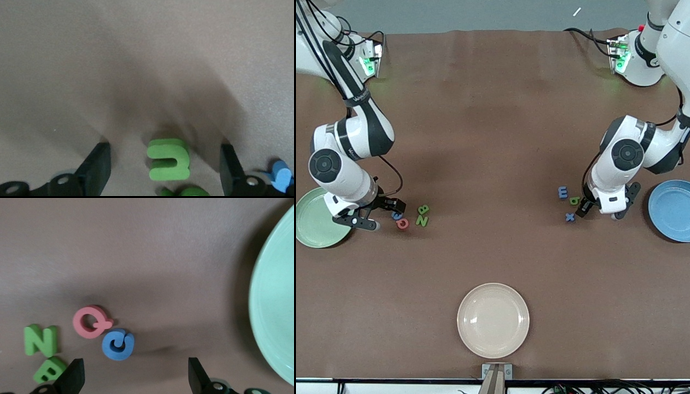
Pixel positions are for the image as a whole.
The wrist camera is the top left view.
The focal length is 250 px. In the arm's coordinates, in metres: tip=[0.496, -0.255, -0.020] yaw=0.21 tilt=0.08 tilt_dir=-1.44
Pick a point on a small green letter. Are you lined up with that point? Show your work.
Small green letter: at (168, 159)
Spot straight below the gripper: (164, 162)
Error right in the image ≈ 0.004 m
Error up in the image ≈ 0.009 m
Image right, in the arm's axes = (cos(yaw), sin(yaw)) = (cos(0.21), sin(0.21)) = (0.978, 0.208)
Image up, in the arm's axes = (-sin(yaw), cos(yaw)) = (-0.208, 0.978)
Move = error right · image right + error up · image up = 0.004 · (0.978, 0.208) + 0.009 · (-0.208, 0.978) = (0.002, 0.010) m
Goal = tip + move = (0.496, -0.255) + (0.002, 0.010) = (0.498, -0.245) m
Length of the move = √(0.002² + 0.010²) = 0.010 m
Lined up (within 0.02 m)? 0.010 < 0.02, so yes
